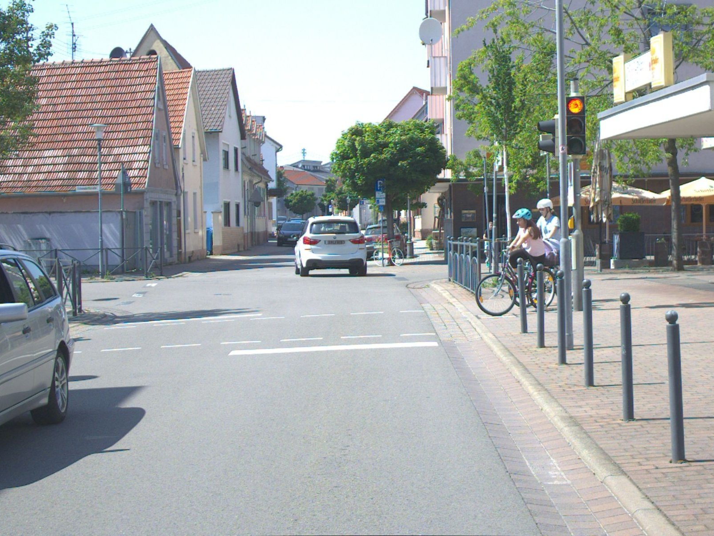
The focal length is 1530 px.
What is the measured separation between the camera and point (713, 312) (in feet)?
64.8

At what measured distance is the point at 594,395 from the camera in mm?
12384

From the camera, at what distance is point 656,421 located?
10.8 meters

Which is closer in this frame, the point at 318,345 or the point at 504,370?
the point at 504,370

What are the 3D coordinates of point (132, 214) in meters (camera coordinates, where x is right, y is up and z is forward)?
(-7.13, 1.69, 48.65)

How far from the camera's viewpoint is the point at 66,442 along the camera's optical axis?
10957 millimetres

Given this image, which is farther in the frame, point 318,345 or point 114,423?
point 318,345

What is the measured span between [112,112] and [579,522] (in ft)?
160

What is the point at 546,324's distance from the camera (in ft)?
63.5

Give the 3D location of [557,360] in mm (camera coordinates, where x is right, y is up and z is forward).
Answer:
(1990, -912, 15202)

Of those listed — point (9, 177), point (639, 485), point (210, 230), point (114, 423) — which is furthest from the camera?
point (210, 230)

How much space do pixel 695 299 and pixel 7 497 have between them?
1576 cm

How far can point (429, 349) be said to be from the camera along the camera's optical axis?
56.5 feet

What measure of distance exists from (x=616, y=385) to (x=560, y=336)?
4.91 m

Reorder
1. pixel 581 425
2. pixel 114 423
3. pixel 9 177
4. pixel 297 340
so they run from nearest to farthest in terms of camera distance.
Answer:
1. pixel 581 425
2. pixel 114 423
3. pixel 297 340
4. pixel 9 177

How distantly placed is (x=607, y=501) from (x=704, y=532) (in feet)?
3.94

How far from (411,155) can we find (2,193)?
48.1 ft

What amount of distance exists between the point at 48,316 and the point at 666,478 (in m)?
5.02

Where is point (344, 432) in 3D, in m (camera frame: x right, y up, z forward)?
(-0.09, -1.18, 11.04)

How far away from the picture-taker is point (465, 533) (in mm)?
7555

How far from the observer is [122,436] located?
11.2m

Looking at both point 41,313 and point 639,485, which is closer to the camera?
point 639,485

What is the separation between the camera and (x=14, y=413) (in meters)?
10.4
